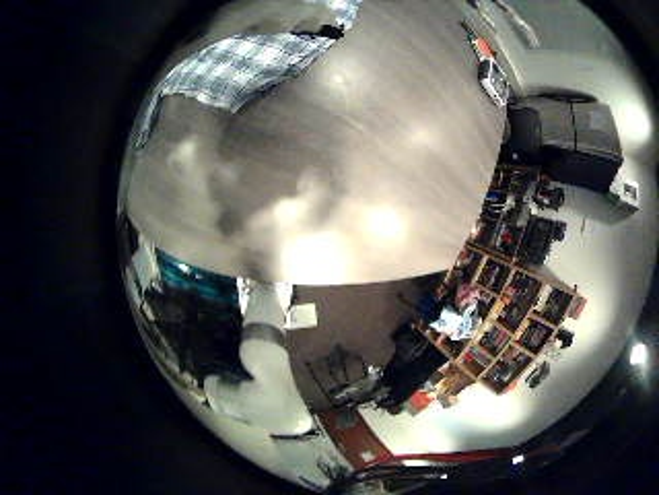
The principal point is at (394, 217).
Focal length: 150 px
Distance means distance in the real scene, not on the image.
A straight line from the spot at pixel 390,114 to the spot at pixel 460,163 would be 26 centimetres long.
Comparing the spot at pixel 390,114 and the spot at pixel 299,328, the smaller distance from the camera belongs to the spot at pixel 390,114.
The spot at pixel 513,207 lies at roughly 168 centimetres from the camera.
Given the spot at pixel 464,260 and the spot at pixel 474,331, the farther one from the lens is the spot at pixel 464,260.
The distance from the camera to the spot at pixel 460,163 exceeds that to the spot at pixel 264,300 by 18 centimetres.
